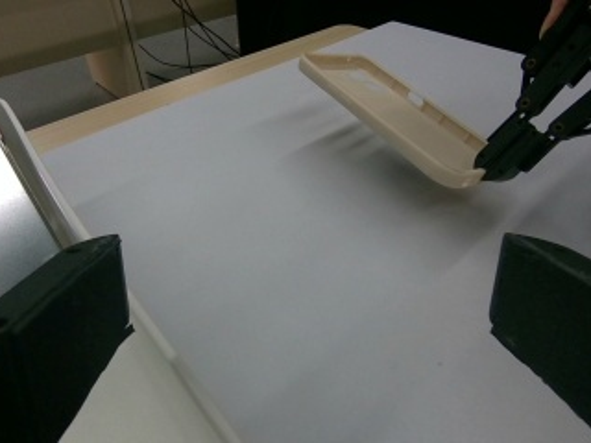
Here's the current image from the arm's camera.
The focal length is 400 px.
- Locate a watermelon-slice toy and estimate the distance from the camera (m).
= not visible
